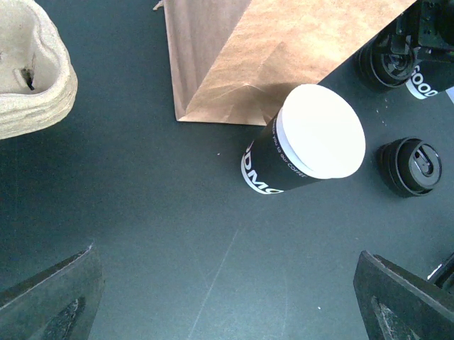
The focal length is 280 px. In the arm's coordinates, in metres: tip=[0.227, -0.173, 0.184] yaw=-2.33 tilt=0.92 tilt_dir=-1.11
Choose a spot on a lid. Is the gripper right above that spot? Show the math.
Lid: at (322, 127)
Where the gripper would land: (148, 280)
Offset right in the image ≈ 0.114 m
Offset up in the image ≈ 0.121 m
Image right, in the arm's axes = (cos(yaw), sin(yaw)) = (cos(-2.33), sin(-2.33)) = (-0.688, -0.725)
Image up, in the arm's axes = (-sin(yaw), cos(yaw)) = (0.725, -0.688)
Move = offset right * image right + offset up * image up = 0.114 * (-0.688, -0.725) + 0.121 * (0.725, -0.688) = (0.009, -0.166) m
New position = tip + move = (0.227, -0.173) + (0.009, -0.166) = (0.236, -0.339) m
Length of the move = sqrt(0.009^2 + (-0.166)^2) = 0.166 m
Lined up (within 0.02 m)? 0.166 >= 0.02, so no
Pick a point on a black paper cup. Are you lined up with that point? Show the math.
Black paper cup: at (313, 142)
Where the gripper would land: (148, 280)
Offset right in the image ≈ 0.104 m
Offset up in the image ≈ 0.106 m
Image right, in the arm's axes = (cos(yaw), sin(yaw)) = (cos(-2.33), sin(-2.33)) = (-0.688, -0.725)
Image up, in the arm's axes = (-sin(yaw), cos(yaw)) = (0.725, -0.688)
Move = offset right * image right + offset up * image up = 0.104 * (-0.688, -0.725) + 0.106 * (0.725, -0.688) = (0.005, -0.148) m
New position = tip + move = (0.227, -0.173) + (0.005, -0.148) = (0.232, -0.321) m
Length of the move = sqrt(0.005^2 + (-0.148)^2) = 0.148 m
Lined up (within 0.02 m)? 0.148 >= 0.02, so no
